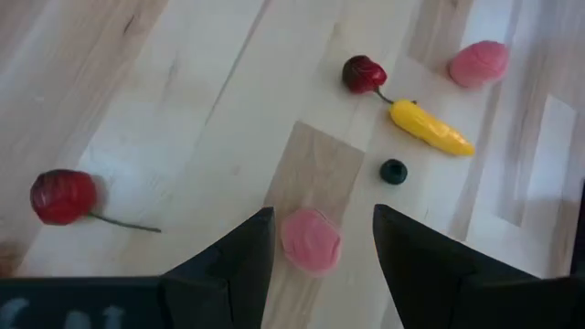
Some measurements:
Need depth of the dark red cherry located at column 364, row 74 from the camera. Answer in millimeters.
About 167 mm.

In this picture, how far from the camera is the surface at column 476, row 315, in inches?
Roughly 2.1 in.

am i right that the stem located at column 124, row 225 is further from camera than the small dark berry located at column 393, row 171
no

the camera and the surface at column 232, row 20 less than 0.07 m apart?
no

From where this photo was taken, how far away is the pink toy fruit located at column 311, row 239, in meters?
Close to 0.149 m.

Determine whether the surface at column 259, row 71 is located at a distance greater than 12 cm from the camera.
yes

